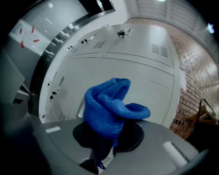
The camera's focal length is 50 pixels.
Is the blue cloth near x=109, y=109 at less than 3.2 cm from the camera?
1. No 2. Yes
1.

